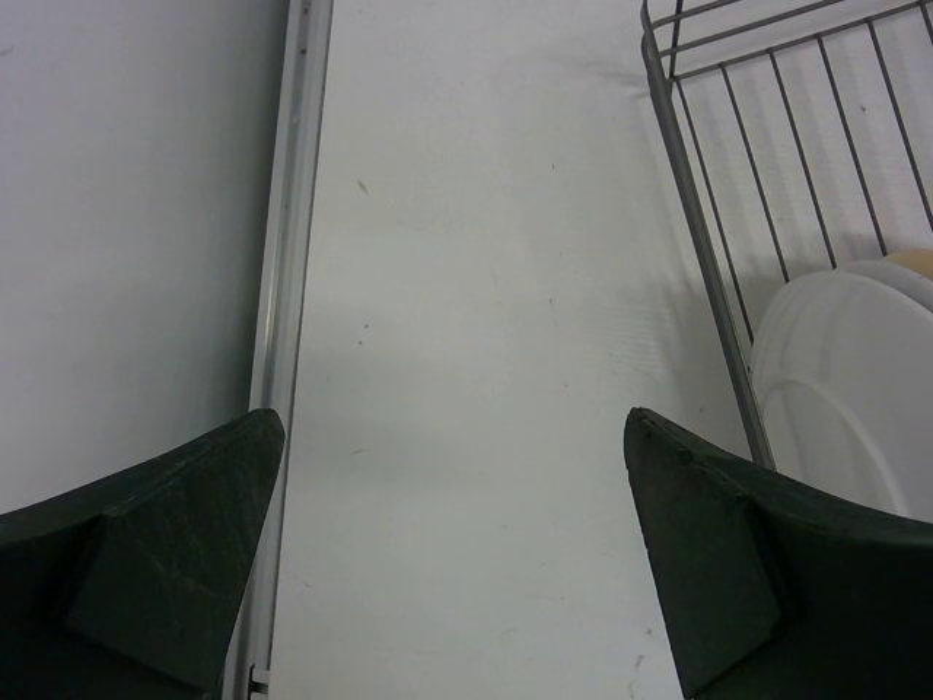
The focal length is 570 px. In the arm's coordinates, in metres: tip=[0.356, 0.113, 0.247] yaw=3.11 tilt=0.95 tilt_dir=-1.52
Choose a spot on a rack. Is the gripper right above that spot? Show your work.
Rack: pixel (700, 219)
Where the gripper would land: (505, 401)
Gap right in the picture ≈ 0.130 m
Gap up in the picture ≈ 0.120 m
Picture right, in the arm's axes = (cos(yaw), sin(yaw)) = (cos(3.11), sin(3.11)) = (-1.000, 0.032)
Picture up, in the arm's axes = (-sin(yaw), cos(yaw)) = (-0.032, -1.000)
Move = gap right × picture right + gap up × picture up = 0.130 × (-1.000, 0.032) + 0.120 × (-0.032, -1.000) = (-0.134, -0.116) m
Goal = tip + move = (0.356, 0.113) + (-0.134, -0.116) = (0.222, -0.003) m
Length of the move = √((-0.134)² + (-0.116)²) = 0.177 m
Lined up (within 0.02 m)? 0.177 ≥ 0.02, so no
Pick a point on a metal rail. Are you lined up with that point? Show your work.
Metal rail: pixel (285, 219)
Where the gripper would land: (505, 401)
Gap right in the picture ≈ -0.168 m
Gap up in the picture ≈ 0.138 m
Picture right, in the arm's axes = (cos(yaw), sin(yaw)) = (cos(3.11), sin(3.11)) = (-1.000, 0.032)
Picture up, in the arm's axes = (-sin(yaw), cos(yaw)) = (-0.032, -1.000)
Move = gap right × picture right + gap up × picture up = -0.168 × (-1.000, 0.032) + 0.138 × (-0.032, -1.000) = (0.164, -0.143) m
Goal = tip + move = (0.356, 0.113) + (0.164, -0.143) = (0.520, -0.030) m
Length of the move = √(0.164² + (-0.143)²) = 0.218 m
Lined up (within 0.02 m)? 0.218 ≥ 0.02, so no
